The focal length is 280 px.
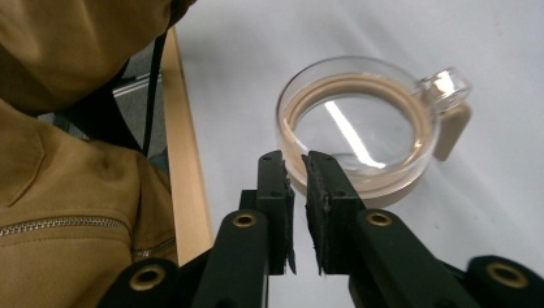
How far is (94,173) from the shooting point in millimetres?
244

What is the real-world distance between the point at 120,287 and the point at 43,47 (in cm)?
28.7

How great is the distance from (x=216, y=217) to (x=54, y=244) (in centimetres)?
10.8

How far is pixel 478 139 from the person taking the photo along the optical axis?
22.6cm

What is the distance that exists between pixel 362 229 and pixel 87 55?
299 mm

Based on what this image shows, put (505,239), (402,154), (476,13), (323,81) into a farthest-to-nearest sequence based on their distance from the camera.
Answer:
(476,13)
(505,239)
(323,81)
(402,154)

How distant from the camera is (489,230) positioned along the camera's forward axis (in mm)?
193

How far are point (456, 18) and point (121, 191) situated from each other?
0.376 m

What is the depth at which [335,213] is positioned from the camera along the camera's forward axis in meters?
0.070

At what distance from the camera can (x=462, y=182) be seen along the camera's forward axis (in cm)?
21.2

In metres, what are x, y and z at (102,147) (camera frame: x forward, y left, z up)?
(0.304, 0.184, 0.007)

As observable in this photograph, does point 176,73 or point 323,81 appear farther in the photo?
point 176,73

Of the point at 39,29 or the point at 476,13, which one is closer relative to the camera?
the point at 39,29

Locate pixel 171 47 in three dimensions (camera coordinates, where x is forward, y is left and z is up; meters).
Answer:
(0.356, 0.127, 0.135)

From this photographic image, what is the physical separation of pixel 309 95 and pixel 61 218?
18.6 cm

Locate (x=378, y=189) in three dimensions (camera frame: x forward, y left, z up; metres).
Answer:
(0.126, -0.047, -0.016)

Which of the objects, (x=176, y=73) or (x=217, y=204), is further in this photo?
(x=176, y=73)

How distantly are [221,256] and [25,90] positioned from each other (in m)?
0.333

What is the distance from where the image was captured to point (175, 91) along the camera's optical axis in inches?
12.56

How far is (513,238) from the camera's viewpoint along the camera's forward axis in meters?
0.188

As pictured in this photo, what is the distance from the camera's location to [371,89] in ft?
0.514

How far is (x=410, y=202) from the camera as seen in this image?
0.212 metres

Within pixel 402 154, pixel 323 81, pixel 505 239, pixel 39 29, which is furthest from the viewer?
pixel 39 29
